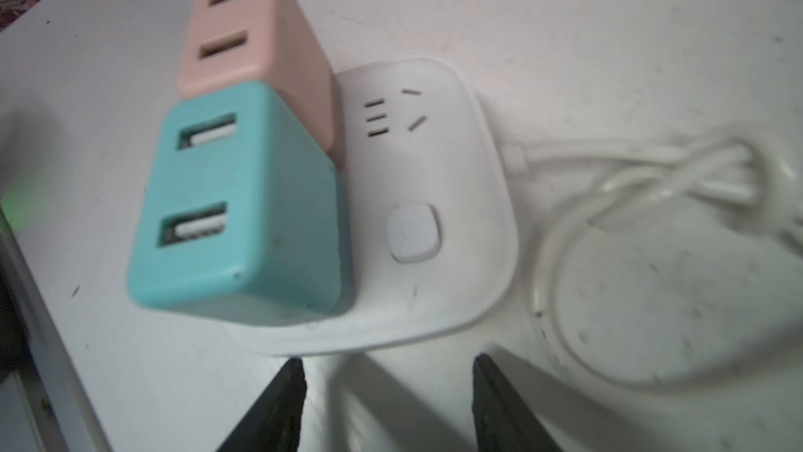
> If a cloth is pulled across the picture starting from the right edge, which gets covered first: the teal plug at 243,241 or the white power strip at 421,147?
the white power strip
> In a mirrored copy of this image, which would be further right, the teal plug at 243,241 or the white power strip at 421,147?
the teal plug
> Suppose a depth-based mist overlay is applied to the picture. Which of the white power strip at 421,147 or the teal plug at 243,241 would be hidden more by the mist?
the white power strip
